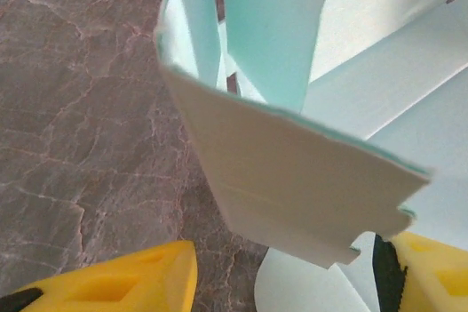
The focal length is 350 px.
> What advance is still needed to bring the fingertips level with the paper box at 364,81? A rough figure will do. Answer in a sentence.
The along-axis distance from the fingertips to the paper box at 364,81 works out to 12 cm.
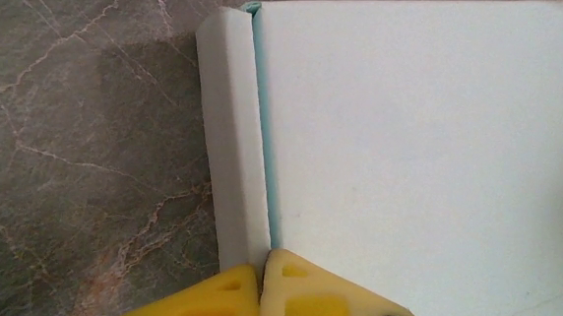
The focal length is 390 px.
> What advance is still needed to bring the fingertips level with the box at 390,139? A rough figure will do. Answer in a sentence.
The along-axis distance from the fingertips to the box at 390,139 works out to 5 cm.
